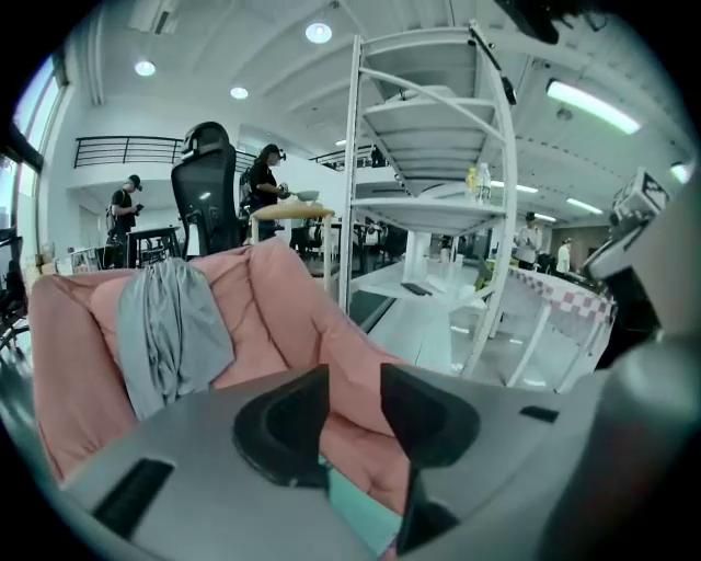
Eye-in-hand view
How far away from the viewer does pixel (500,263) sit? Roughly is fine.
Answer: The camera sees pixel (500,263) at a depth of 42 centimeters.
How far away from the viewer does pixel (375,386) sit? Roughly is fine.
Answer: The camera sees pixel (375,386) at a depth of 34 centimeters.
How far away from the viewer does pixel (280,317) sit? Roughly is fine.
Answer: The camera sees pixel (280,317) at a depth of 41 centimeters.
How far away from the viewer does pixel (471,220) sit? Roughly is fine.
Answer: The camera sees pixel (471,220) at a depth of 69 centimeters.
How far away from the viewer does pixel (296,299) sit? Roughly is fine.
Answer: The camera sees pixel (296,299) at a depth of 42 centimeters.
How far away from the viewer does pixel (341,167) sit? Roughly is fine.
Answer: The camera sees pixel (341,167) at a depth of 535 centimeters.
